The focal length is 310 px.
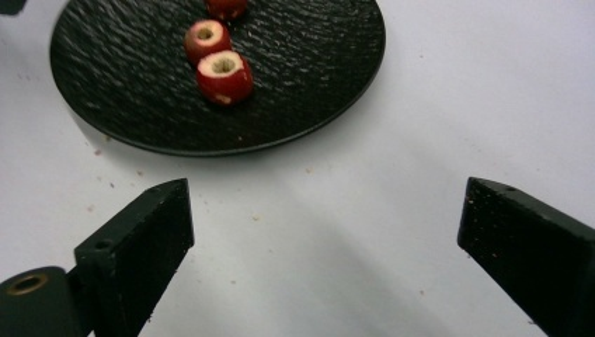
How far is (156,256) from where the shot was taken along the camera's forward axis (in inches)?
2.89

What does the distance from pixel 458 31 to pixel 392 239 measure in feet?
0.589

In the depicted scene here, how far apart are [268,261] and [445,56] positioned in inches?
7.45

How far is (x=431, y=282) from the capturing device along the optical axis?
5.66 inches

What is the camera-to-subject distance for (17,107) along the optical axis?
0.185m

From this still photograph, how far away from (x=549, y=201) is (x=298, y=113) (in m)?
0.147

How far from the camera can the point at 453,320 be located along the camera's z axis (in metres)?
0.136

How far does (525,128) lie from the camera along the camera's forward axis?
191 mm

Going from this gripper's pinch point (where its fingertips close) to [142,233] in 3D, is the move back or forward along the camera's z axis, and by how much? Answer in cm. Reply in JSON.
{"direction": "back", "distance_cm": 4.4}

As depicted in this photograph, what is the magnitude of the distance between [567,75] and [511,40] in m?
0.046

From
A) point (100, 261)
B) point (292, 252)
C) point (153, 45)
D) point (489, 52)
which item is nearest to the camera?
point (100, 261)

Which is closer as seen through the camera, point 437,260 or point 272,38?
point 437,260

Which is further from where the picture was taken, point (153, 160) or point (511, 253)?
point (153, 160)

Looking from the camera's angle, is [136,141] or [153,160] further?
[153,160]

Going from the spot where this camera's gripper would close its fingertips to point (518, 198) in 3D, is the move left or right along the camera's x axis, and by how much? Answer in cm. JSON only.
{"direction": "right", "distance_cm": 4.6}

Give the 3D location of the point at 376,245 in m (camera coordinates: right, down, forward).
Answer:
(0.040, 0.038, 0.152)

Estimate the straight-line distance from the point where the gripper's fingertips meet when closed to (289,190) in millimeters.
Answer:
54

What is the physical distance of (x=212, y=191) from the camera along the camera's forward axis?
0.163 m

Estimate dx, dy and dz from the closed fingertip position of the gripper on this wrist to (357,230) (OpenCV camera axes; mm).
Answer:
(22, 25, 43)

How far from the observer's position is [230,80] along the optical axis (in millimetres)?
163

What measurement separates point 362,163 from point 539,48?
17.8 cm

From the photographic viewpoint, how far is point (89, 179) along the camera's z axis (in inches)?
6.44

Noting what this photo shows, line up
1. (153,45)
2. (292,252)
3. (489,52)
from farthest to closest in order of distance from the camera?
(489,52) > (153,45) > (292,252)

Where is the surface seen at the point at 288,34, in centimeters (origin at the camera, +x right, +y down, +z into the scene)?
(-0.6, -9.3, 21.1)

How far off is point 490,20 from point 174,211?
278 mm

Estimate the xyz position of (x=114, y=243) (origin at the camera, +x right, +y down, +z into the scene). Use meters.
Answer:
(-0.037, 0.015, 0.061)

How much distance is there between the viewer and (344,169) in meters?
0.172
